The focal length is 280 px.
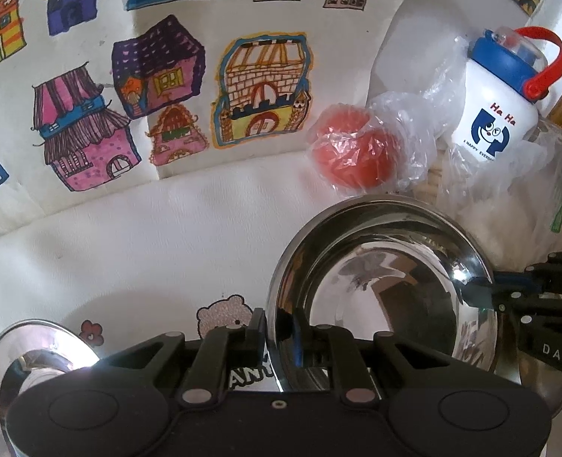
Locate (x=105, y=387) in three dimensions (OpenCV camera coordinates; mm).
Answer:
(-45, 40, 52)

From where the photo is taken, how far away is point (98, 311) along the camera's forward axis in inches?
6.51

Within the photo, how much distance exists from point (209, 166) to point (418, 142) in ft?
0.608

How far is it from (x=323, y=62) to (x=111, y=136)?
17.8cm

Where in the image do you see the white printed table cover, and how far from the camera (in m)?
[146,245], 0.198 m

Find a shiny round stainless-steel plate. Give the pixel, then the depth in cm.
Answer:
[384,290], 18.2 cm

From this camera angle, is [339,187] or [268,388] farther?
[339,187]

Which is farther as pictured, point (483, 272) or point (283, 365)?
point (483, 272)

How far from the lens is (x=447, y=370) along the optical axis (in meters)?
0.062

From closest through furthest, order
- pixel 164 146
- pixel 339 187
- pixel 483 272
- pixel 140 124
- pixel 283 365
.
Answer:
pixel 283 365, pixel 483 272, pixel 140 124, pixel 164 146, pixel 339 187

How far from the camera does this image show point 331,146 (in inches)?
8.20

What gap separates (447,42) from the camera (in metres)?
0.197

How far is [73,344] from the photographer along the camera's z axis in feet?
0.424

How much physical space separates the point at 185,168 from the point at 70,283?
13.9 cm

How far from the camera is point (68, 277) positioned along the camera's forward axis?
0.172m

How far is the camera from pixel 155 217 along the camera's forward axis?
8.33 inches

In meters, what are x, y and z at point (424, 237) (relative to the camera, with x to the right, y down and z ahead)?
(0.100, 0.005, 0.177)

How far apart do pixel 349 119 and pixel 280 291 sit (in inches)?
5.47

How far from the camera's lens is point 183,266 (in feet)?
0.638
